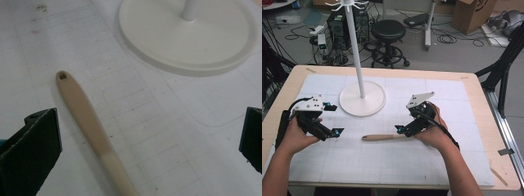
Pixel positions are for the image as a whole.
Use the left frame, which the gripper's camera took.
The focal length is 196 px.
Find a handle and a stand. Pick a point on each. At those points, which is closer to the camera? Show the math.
Handle: at (91, 121), depth: about 20.0 cm
Stand: at (188, 30), depth: about 28.0 cm
Depths: 20.0 < 28.0
Answer: handle
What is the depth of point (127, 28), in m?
0.278
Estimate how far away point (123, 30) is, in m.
0.276
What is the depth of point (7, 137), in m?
0.204
